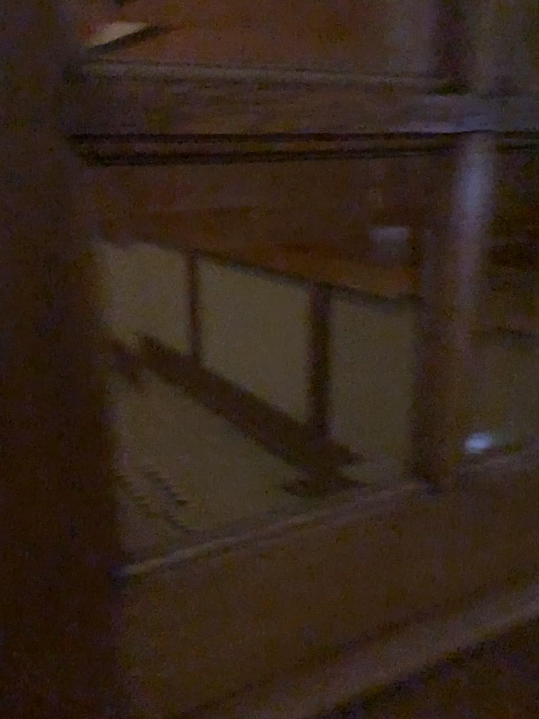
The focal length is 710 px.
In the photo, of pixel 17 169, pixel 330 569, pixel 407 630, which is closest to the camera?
pixel 17 169

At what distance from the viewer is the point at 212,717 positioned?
2.16 ft

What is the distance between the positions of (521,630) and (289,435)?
229 centimetres

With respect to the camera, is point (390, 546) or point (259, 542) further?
point (390, 546)

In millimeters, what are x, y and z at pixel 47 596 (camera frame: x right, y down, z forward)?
(-162, 174, 519)

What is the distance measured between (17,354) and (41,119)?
0.15 meters

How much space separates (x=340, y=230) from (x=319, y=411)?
766mm

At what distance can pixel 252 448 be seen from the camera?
3411mm

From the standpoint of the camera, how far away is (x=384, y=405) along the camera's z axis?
2547 mm

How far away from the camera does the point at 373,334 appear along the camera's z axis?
2.54 meters

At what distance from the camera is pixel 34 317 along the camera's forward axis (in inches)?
18.4

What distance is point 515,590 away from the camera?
0.77 m

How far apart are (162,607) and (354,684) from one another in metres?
0.24

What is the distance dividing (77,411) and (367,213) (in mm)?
2040

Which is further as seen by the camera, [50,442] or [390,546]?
[390,546]

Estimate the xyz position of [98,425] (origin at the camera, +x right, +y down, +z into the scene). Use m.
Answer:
(-0.11, 0.04, 0.47)

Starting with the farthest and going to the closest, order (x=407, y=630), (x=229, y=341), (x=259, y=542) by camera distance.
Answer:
(x=229, y=341) > (x=407, y=630) > (x=259, y=542)

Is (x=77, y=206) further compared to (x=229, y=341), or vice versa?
(x=229, y=341)

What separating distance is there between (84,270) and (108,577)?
24cm

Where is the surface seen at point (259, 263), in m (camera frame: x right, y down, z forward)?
(-0.04, -0.41, 3.05)

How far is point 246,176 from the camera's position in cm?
308

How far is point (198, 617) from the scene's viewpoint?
62 cm

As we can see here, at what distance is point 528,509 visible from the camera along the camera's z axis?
72 cm
